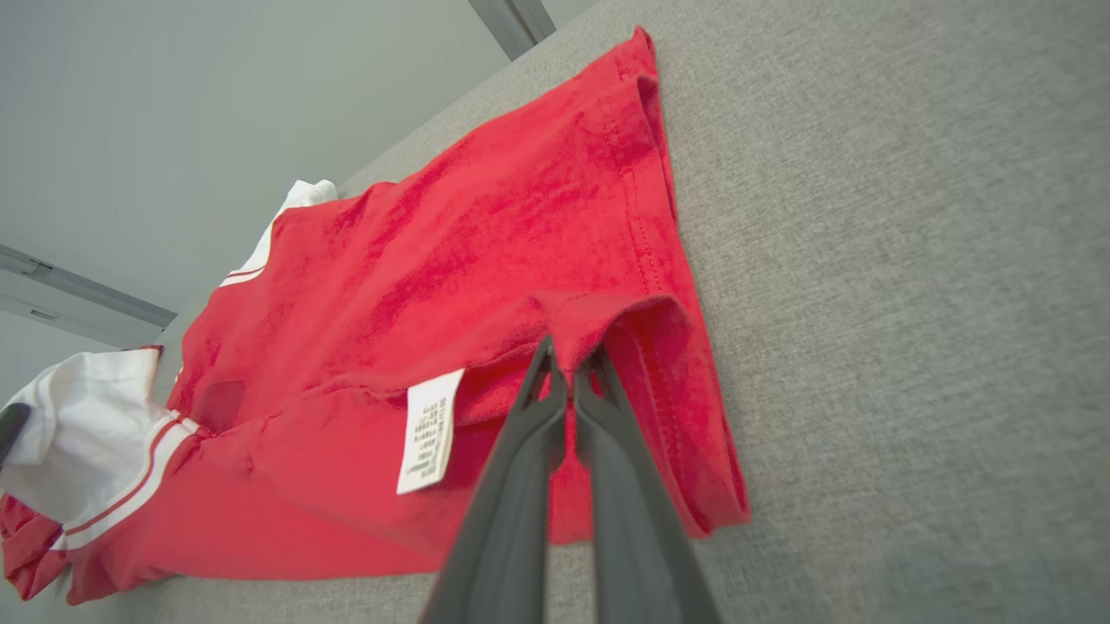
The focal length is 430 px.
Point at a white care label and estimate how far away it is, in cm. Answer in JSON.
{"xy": [429, 427], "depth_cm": 12.2}
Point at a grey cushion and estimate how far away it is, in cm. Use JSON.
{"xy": [888, 128], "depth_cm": 13.5}
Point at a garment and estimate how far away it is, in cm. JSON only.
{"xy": [514, 248], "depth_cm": 18.7}
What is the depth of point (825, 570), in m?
0.100
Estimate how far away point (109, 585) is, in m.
0.250
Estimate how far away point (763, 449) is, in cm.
11.6
